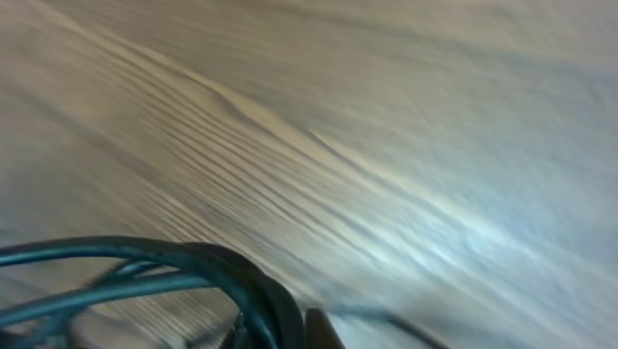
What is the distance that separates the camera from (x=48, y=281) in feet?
1.071

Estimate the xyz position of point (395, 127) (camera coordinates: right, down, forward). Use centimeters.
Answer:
(5.2, -2.8, 28.6)

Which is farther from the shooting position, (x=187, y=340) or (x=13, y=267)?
(x=13, y=267)

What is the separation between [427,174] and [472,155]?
27 mm

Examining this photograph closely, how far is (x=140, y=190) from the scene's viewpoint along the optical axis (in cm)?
32.1

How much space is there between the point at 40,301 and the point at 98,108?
0.142 meters

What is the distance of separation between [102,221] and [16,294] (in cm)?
8.6

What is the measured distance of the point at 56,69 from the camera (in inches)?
14.45

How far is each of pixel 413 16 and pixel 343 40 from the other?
47 millimetres

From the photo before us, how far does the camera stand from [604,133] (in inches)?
10.11

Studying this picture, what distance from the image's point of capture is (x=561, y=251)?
0.816ft

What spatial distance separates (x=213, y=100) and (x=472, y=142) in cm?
17.1

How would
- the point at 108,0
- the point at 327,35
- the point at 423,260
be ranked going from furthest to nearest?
the point at 108,0
the point at 327,35
the point at 423,260

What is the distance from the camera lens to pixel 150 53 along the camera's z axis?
346 mm

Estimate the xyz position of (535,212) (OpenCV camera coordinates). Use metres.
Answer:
(0.121, 0.020, 0.256)

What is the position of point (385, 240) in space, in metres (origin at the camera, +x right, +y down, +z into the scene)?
(0.043, 0.037, 0.273)

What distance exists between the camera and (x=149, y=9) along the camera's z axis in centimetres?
35.7

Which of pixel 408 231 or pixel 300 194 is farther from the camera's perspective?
pixel 300 194

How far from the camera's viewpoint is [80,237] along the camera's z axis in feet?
1.064

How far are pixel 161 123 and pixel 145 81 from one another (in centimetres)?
3.9

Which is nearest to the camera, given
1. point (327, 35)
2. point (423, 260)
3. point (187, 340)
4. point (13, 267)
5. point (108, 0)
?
point (423, 260)

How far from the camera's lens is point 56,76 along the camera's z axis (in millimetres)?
365

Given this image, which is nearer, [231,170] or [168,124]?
[231,170]
